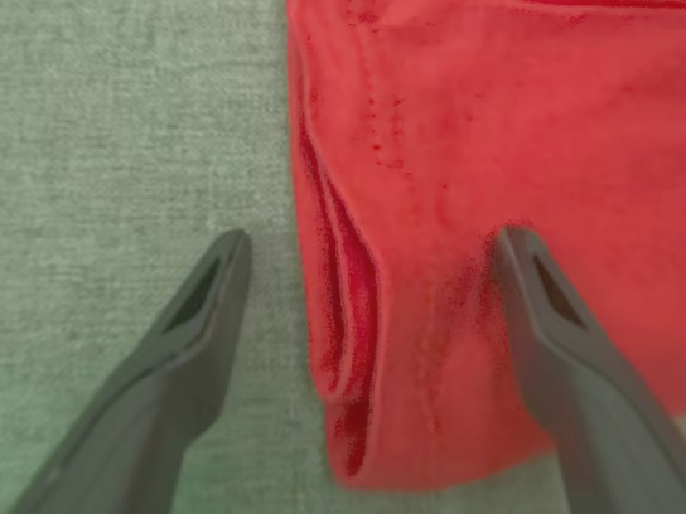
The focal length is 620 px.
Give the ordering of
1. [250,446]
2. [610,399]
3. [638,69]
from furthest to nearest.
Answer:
[638,69], [250,446], [610,399]

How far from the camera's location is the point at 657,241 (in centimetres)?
11.2

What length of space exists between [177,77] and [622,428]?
0.092 m

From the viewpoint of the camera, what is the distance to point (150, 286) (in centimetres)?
10.2

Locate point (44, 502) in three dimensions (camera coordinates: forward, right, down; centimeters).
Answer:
(6.3, -3.0, 2.5)

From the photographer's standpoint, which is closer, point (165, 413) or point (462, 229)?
point (165, 413)

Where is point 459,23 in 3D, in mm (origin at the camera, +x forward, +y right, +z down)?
(118, 23, -46)

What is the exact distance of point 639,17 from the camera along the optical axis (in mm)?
122

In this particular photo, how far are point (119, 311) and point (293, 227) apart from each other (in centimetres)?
3.2

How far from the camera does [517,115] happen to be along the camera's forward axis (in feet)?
0.383

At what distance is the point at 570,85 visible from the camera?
0.389 feet

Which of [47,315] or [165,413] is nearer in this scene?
[165,413]

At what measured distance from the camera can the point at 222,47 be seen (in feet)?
0.372

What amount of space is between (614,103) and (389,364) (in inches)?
2.75

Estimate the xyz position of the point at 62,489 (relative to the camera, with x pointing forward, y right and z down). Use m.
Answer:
(0.065, -0.029, 0.024)

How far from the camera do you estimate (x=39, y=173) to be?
0.106 meters

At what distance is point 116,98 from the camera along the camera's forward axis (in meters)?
0.110

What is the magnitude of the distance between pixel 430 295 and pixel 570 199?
34mm

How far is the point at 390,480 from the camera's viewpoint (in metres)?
0.094

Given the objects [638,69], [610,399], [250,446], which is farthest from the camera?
[638,69]

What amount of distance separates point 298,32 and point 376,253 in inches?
1.77

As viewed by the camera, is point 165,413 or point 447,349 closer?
point 165,413
